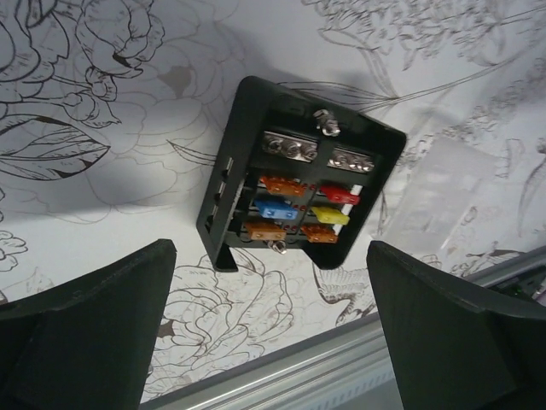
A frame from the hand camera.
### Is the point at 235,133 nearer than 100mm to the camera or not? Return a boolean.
false

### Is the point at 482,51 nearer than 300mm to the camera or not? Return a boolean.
true

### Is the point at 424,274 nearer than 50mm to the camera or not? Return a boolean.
false

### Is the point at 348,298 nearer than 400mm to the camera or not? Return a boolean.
true

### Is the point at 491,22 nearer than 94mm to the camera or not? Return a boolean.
false

